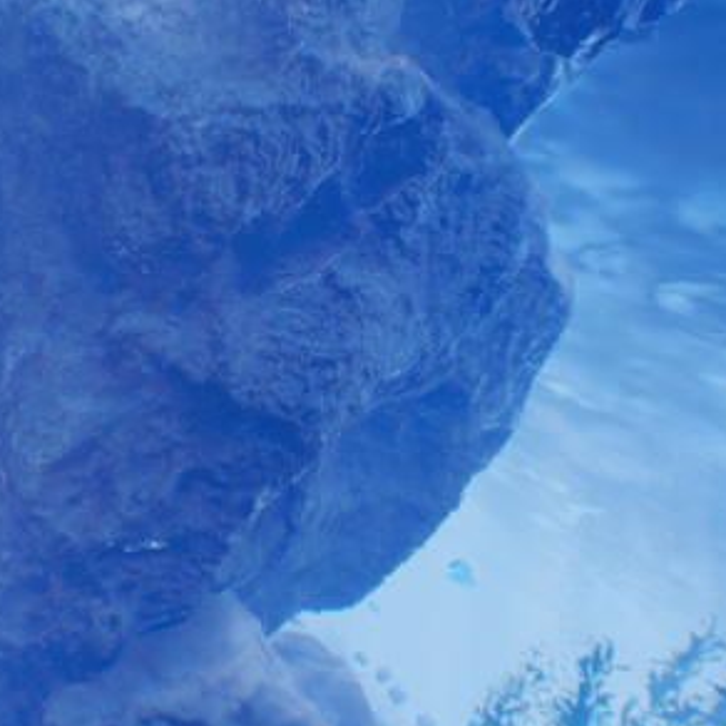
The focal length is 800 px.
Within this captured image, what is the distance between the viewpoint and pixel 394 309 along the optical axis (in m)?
9.11

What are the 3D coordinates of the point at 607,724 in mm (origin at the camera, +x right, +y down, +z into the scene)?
(4640, 6853, 16750)

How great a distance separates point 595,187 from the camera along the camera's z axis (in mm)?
15061

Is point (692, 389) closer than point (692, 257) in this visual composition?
No

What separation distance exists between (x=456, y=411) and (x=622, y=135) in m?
5.74

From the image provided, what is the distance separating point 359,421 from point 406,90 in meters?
4.60

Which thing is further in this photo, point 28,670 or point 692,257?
point 692,257

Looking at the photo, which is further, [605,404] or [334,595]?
[605,404]

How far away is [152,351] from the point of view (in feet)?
26.3

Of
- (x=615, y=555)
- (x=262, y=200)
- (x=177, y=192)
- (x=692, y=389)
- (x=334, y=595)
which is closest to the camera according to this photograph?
(x=177, y=192)

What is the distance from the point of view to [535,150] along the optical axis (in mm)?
15223

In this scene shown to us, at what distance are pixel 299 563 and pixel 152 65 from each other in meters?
6.78

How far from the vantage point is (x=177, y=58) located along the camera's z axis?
802cm

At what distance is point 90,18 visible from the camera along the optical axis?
7791mm

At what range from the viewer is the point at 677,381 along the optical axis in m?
19.4

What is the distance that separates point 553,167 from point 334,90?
8.14m

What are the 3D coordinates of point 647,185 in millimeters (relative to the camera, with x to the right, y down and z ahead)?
(4929, -3185, 14083)

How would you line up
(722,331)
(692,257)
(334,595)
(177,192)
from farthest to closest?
1. (722,331)
2. (692,257)
3. (334,595)
4. (177,192)

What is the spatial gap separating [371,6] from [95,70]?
3276 millimetres

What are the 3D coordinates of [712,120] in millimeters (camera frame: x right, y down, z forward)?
(5152, -3667, 11937)

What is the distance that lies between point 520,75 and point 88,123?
17.4 ft

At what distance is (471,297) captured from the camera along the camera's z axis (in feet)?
34.0

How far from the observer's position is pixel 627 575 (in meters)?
37.0
